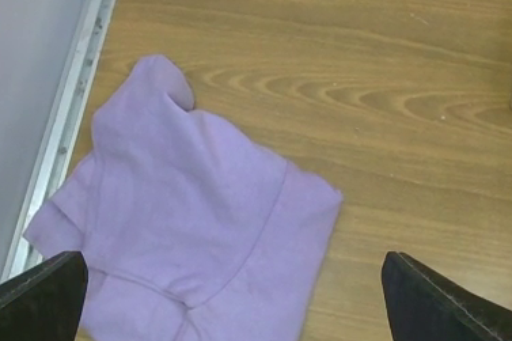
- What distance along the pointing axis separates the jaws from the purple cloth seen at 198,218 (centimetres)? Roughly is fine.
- To be level with the purple cloth seen at 198,218, the gripper must still advance 15 centimetres.
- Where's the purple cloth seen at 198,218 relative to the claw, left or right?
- With respect to the fingers, the purple cloth seen at 198,218 is located on the left.
